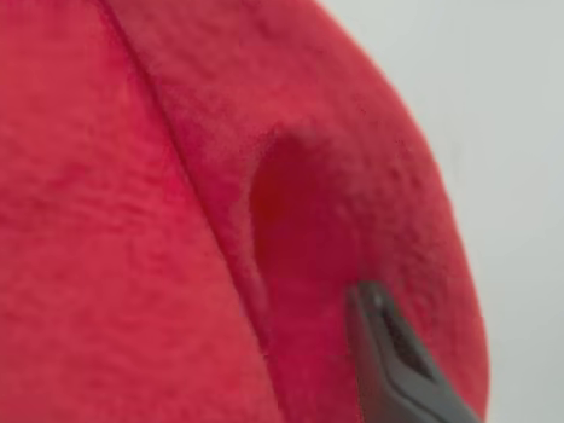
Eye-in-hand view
Operator: Is the spot at pixel column 411, row 71 at less than 100 cm from the camera?
Robot: yes
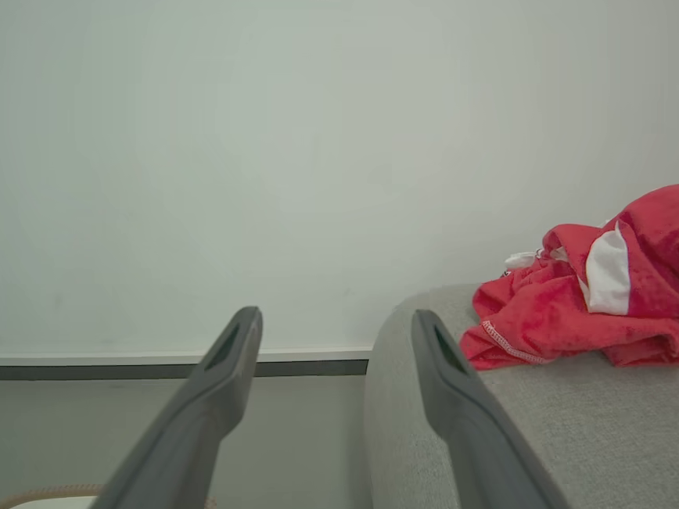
Operator: Is the spot at pixel column 561, row 256 at less than 80 cm from the camera?
Robot: yes
